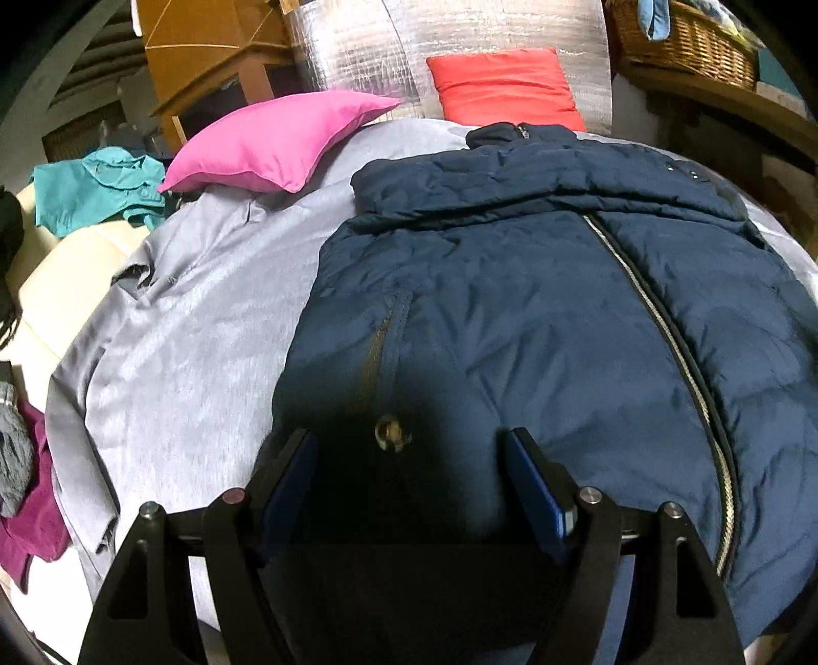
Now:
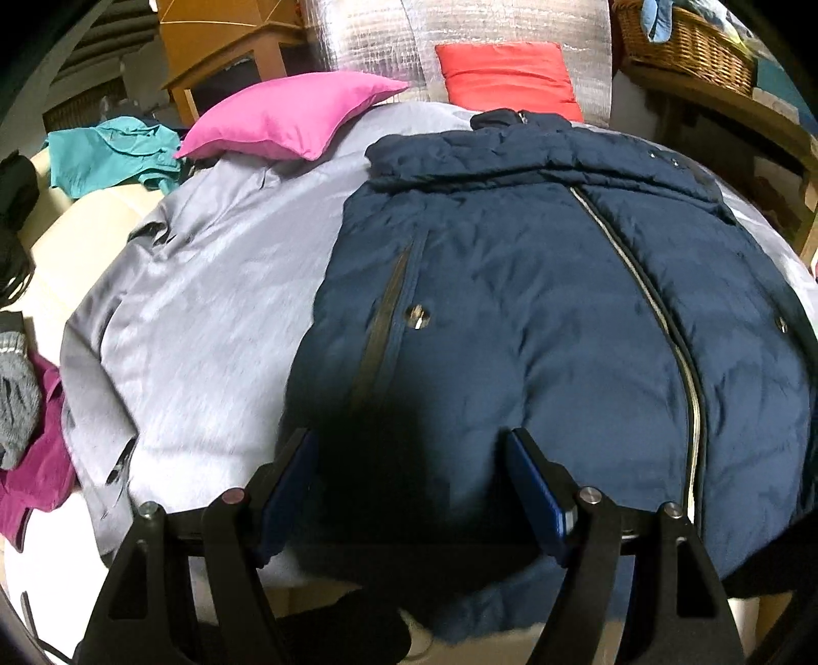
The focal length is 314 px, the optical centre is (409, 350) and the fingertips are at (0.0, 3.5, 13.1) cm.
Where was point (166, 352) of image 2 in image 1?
[142, 424]
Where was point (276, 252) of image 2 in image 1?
[248, 311]
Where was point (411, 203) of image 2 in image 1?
[396, 248]
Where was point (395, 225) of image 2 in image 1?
[373, 284]
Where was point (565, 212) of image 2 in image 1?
[581, 251]
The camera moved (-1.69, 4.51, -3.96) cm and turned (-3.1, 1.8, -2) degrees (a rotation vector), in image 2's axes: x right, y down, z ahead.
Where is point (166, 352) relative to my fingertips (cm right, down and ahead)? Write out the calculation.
In image 1: (142, 424)
Lens distortion: too large to triangulate
Depth ≈ 23.8 cm
Right of the camera ≈ -23.5 cm
Down from the camera ≈ 0.1 cm
From the fingertips = (right, down, depth) - fingertips = (-23.5, 0.1, 23.8) - (0.0, 3.5, 13.1) = (-23.5, -3.4, 10.7) cm
Between the fingers? no
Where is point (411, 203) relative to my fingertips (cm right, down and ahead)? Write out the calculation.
In image 1: (396, 248)
Lens distortion: too large to triangulate
Depth ≈ 27.3 cm
Right of the camera ≈ 0.3 cm
Down from the camera ≈ -13.9 cm
From the fingertips = (right, down, depth) - fingertips = (0.3, -13.9, 27.3) - (0.0, 3.5, 13.1) = (0.3, -17.4, 14.2) cm
Between the fingers? no
